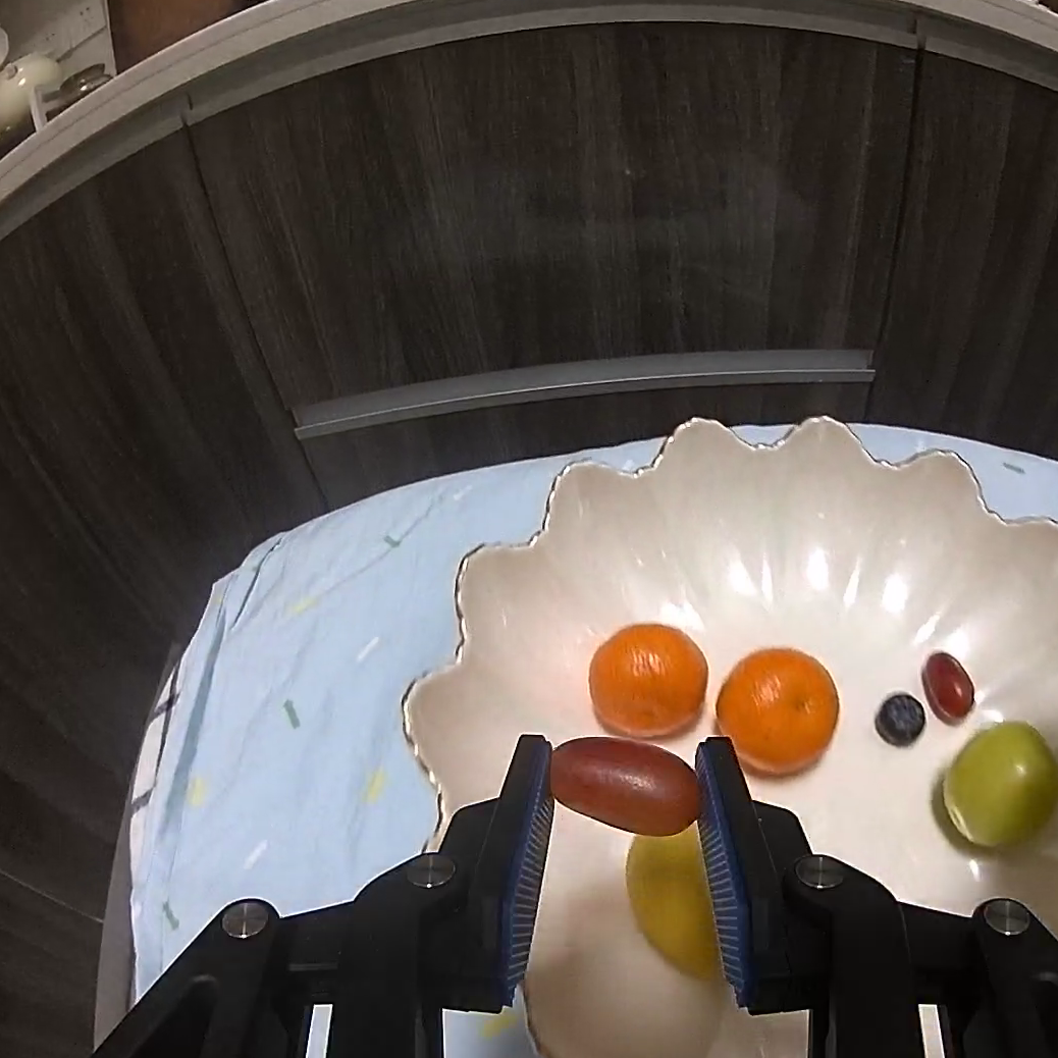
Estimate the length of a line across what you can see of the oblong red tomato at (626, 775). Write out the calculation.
Physical size ≈ 1.7 cm
Edges: (617, 829), (632, 741)
Size in the image = √((632 - 617)² + (829 - 741)²) = 89 px
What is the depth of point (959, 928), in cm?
6.3
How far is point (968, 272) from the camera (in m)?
0.466
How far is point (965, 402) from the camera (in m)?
0.585
